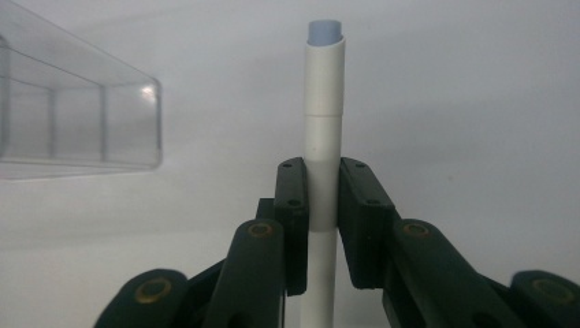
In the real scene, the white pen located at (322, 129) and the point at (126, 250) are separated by 17.3 centimetres, point to point.
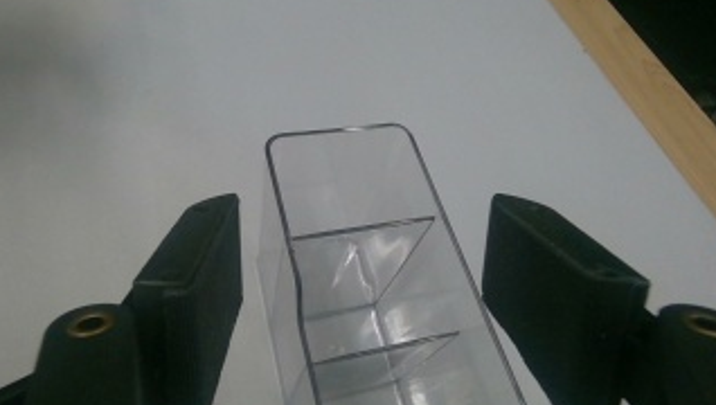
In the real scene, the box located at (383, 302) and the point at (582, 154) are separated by 20.4 centimetres, point to point.
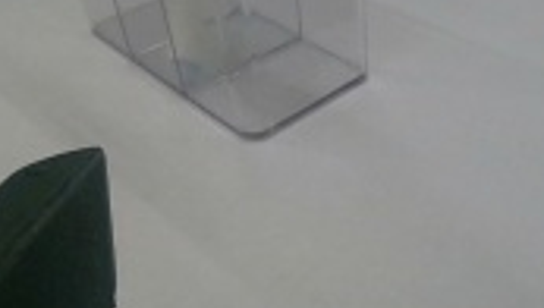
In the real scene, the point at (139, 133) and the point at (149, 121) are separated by 0.8 centimetres, point to point.
